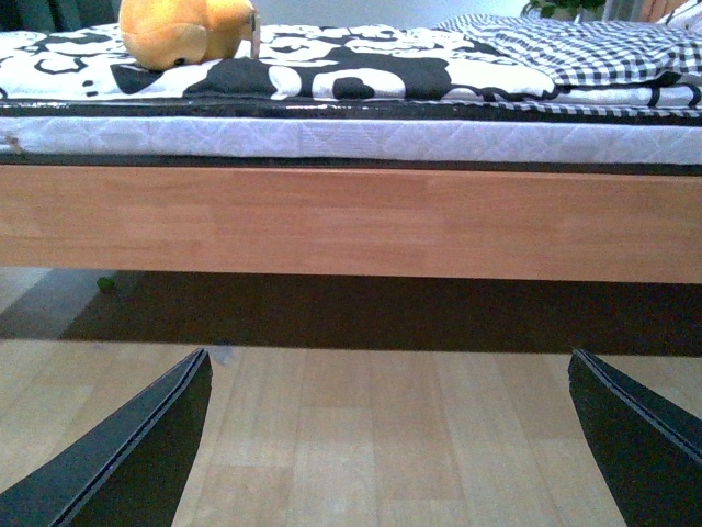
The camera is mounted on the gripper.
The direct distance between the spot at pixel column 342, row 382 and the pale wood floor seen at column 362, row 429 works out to 12 cm.
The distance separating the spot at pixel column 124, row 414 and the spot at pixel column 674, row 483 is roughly 9 cm.
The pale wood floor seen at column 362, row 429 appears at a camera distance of 74 cm.
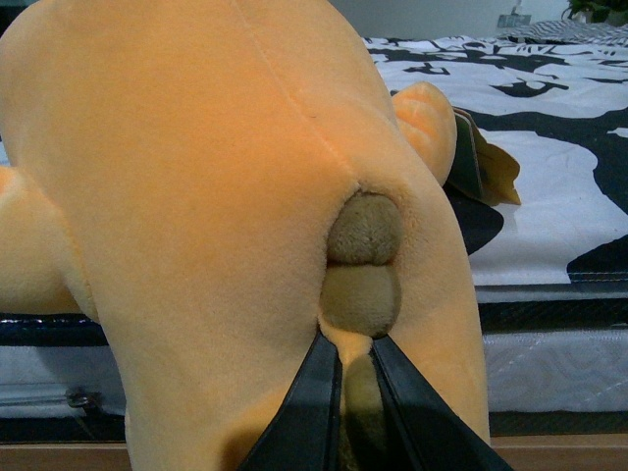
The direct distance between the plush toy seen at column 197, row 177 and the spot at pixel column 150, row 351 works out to 4 cm.
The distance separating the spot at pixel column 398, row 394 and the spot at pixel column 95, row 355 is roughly 17 cm.
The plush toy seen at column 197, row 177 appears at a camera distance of 9 cm.
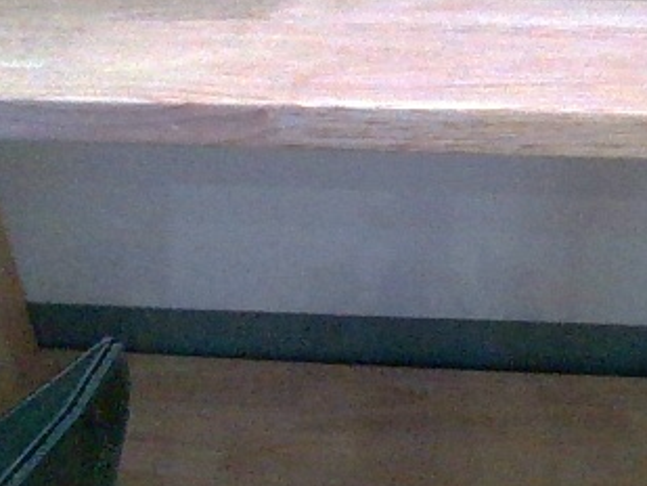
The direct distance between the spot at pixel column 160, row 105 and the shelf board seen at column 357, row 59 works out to 7 cm.
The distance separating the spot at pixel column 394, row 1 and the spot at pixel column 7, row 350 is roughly 56 cm.
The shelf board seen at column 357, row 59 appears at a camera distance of 31 cm.
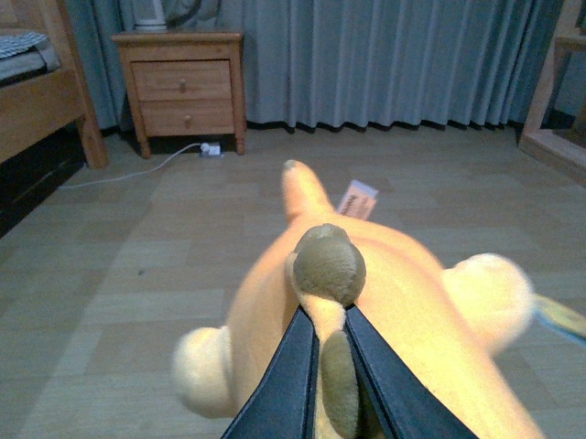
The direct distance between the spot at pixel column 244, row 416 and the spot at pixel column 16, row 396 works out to 83 cm.
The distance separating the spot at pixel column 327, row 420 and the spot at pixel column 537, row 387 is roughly 81 cm.
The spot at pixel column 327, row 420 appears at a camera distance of 8 cm.
